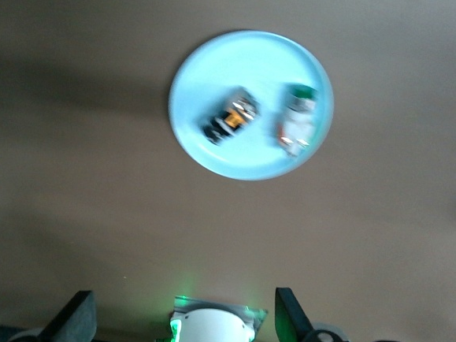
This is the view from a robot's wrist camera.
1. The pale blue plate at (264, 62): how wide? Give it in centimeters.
19.5 centimeters
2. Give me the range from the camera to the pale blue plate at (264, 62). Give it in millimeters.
336 millimeters
